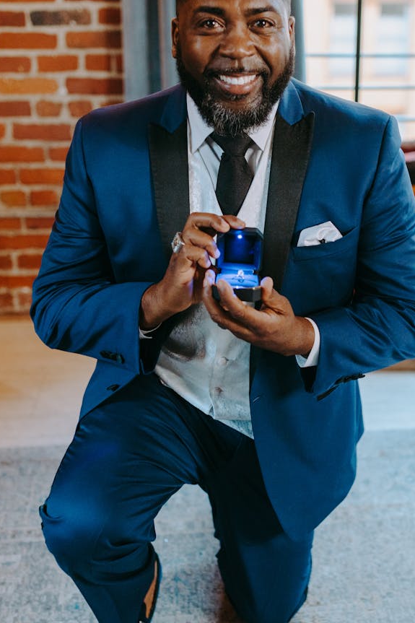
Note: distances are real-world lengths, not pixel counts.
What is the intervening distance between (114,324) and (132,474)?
0.83 feet

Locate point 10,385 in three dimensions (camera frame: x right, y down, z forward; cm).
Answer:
(-65, 24, 229)

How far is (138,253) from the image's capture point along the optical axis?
3.98ft

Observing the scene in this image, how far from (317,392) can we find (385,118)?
0.49 m

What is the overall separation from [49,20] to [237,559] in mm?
2092

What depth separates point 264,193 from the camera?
1172mm

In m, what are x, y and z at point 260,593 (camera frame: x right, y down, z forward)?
(0.10, 0.51, 1.25)

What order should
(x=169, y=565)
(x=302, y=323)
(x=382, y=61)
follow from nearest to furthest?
(x=302, y=323), (x=169, y=565), (x=382, y=61)

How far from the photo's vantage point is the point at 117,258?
1.23 meters

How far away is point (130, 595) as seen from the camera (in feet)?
3.74

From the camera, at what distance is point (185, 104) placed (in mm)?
1211

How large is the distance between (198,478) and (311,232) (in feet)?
1.65

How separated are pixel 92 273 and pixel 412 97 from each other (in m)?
25.2

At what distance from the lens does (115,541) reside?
1.10 meters

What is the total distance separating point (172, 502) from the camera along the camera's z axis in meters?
1.66

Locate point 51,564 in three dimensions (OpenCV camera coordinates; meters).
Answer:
(-0.33, 0.53, 1.46)

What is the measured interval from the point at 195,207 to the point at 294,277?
215 mm

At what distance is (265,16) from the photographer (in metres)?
1.09

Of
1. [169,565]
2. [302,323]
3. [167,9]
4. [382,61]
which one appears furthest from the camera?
[382,61]

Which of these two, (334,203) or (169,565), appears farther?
(169,565)

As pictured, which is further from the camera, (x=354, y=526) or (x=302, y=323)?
(x=354, y=526)

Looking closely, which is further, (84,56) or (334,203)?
(84,56)

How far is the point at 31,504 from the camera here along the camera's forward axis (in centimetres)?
166
